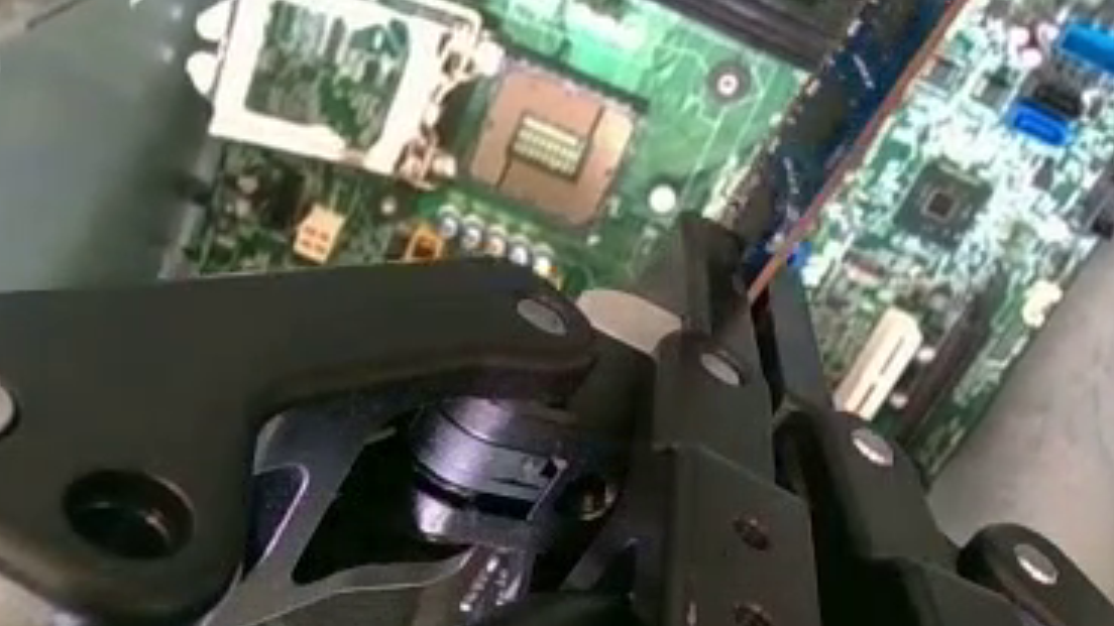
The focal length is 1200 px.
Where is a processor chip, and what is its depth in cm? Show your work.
Pixel: (552, 140)
Endpoints: (484, 115), (615, 170)
Size in pixels = √((615 - 484)² + (170 - 115)²) = 142 px
Actual size ≈ 4.0 cm
Distance = focal length × actual size / size in pixels = 1200 × 4.0 / 142 = 33.8 cm
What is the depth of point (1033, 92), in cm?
32.4
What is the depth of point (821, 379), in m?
0.137
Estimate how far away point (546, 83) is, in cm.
33.1
